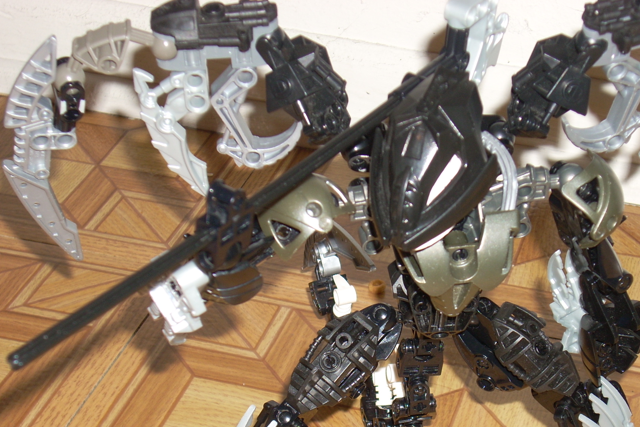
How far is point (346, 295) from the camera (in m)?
0.682
